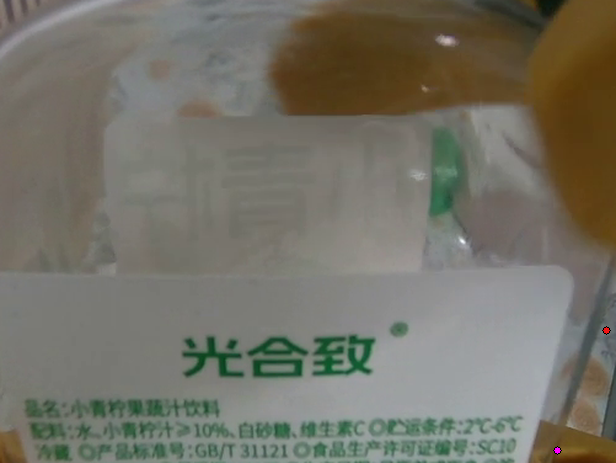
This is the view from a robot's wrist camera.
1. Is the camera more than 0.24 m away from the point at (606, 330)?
Yes
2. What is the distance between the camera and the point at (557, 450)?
0.07 m from the camera.
